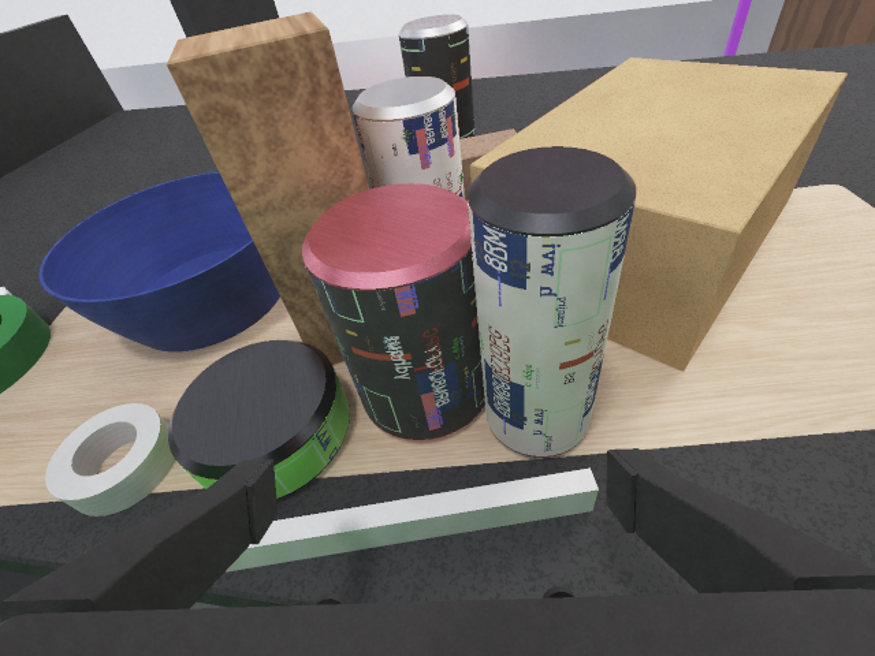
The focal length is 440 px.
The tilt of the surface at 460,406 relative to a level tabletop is 90 degrees.
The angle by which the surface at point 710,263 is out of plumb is 0 degrees.
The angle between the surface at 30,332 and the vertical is 0 degrees.
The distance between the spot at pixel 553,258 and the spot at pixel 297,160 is 12.5 cm.
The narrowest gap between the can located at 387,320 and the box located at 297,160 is 0.5 cm.
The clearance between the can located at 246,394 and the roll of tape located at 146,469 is 1.3 cm.
